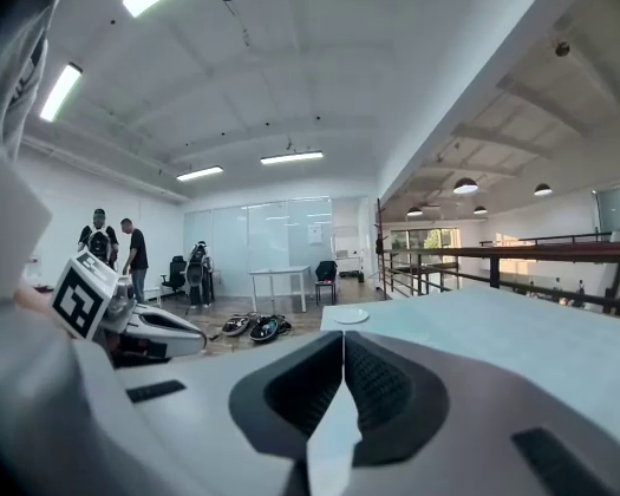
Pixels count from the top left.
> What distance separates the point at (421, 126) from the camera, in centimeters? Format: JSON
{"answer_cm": 144.5}
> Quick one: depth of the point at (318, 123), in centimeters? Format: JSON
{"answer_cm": 323.4}
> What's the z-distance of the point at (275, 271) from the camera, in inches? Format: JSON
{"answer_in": 125.7}
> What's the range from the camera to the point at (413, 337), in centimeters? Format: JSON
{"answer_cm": 48.1}
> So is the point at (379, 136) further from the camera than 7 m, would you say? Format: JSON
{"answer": false}
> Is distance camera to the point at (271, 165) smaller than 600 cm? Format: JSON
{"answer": true}
